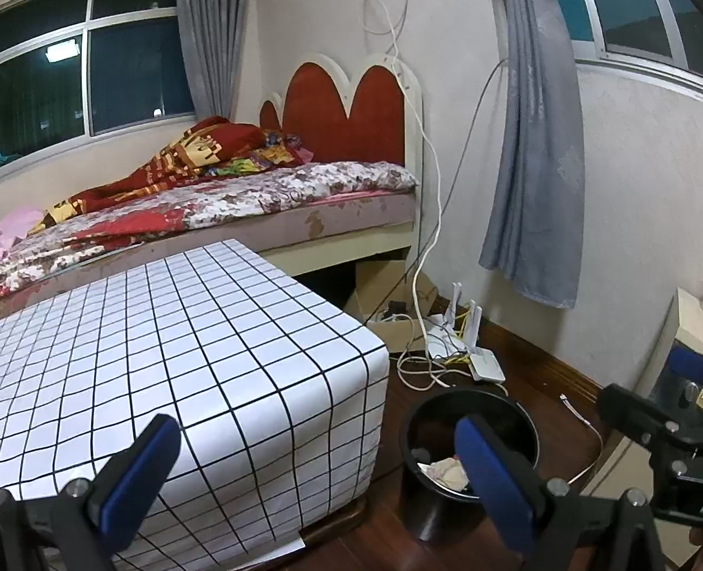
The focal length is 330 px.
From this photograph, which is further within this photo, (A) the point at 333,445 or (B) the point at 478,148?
(B) the point at 478,148

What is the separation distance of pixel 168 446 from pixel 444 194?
1158 mm

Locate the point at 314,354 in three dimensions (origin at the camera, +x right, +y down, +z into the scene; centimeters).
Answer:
(-3.7, 6.8, 32.0)

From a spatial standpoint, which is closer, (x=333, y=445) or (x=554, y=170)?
(x=333, y=445)

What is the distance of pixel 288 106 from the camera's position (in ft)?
5.446

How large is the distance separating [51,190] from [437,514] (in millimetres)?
2380

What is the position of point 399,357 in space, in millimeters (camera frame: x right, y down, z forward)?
(155, 224, 1023)

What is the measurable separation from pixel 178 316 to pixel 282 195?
54.2cm

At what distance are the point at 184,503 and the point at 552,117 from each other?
930 mm

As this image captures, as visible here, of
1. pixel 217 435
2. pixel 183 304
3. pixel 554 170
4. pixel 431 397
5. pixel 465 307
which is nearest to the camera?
pixel 217 435

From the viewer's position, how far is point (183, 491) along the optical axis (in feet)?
0.709

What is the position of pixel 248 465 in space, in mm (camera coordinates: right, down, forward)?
(-90, 161, 254)

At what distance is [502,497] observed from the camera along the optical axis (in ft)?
0.238

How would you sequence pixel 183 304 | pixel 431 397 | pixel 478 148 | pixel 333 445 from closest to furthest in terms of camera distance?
pixel 333 445 < pixel 183 304 < pixel 431 397 < pixel 478 148

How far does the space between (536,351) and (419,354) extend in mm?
397

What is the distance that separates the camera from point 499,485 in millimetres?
76

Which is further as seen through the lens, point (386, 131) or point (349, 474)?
point (386, 131)

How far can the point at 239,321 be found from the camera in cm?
38.6

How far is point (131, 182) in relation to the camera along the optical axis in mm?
1360

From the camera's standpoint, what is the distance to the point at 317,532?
427 millimetres

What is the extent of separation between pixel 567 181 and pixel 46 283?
119.1cm

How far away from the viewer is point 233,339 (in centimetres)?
34.8

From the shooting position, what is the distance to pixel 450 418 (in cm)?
56.9
